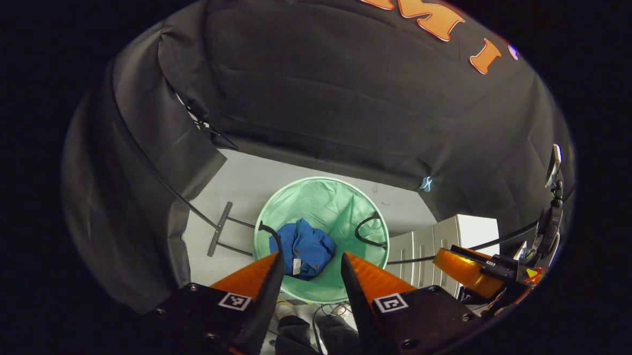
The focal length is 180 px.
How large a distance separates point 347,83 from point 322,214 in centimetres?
56.1

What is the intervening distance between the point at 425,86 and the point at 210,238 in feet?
3.846

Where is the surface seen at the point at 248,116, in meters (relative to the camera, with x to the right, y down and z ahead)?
(-0.299, -0.308, 0.676)

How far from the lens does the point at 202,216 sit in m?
0.477

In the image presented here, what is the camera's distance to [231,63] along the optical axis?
415mm

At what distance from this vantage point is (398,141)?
78.3 centimetres

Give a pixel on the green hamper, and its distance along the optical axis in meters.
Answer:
[323,201], 0.583 meters

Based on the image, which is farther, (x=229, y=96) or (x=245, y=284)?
(x=229, y=96)

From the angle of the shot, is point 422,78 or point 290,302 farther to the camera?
point 290,302

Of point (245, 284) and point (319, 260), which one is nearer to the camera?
point (245, 284)

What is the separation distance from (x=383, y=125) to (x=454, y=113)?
367 millimetres

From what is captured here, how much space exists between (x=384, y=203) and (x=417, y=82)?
2.845 feet

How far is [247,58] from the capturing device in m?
0.405

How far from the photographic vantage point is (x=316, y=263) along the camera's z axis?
0.540 metres

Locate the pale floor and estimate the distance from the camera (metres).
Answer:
(253, 179), 0.873 metres

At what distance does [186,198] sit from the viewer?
68.7 centimetres

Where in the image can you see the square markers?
[390,303]

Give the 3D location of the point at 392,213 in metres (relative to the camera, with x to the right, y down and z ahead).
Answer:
(0.511, 0.269, 1.046)

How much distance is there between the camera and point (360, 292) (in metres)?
0.078

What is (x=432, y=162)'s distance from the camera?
2.807ft

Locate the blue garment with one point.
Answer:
(301, 248)
